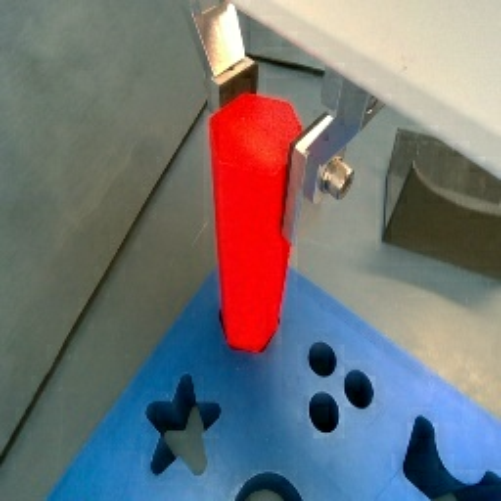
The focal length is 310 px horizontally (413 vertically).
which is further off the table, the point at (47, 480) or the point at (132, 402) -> point at (132, 402)
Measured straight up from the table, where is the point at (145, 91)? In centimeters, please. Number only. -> 5.3
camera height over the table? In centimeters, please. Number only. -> 24.5
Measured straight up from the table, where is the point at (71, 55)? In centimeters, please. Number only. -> 10.0
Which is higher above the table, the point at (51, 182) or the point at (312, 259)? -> point at (51, 182)
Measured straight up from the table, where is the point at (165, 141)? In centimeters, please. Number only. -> 1.8
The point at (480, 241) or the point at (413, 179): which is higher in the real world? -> point at (413, 179)
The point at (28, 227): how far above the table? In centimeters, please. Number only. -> 5.8
